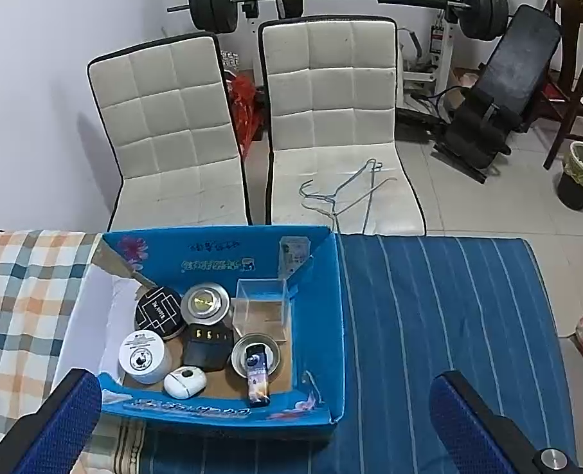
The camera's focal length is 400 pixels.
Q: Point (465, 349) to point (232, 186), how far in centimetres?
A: 83.8 centimeters.
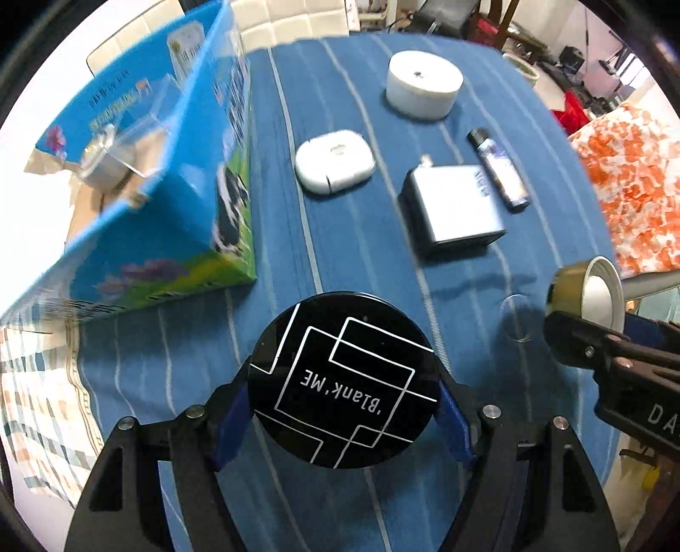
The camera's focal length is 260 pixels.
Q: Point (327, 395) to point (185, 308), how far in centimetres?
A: 15.7 centimeters.
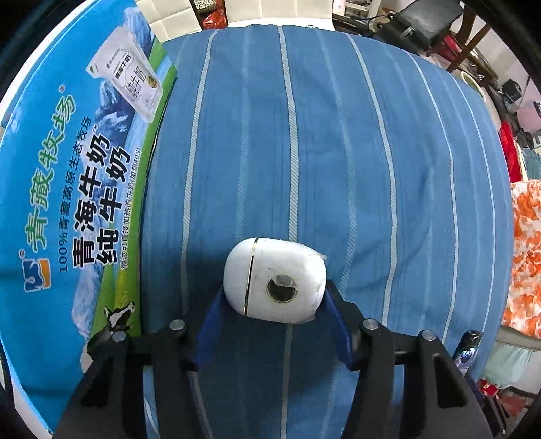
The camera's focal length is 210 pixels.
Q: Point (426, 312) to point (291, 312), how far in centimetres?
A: 10.8 centimeters.
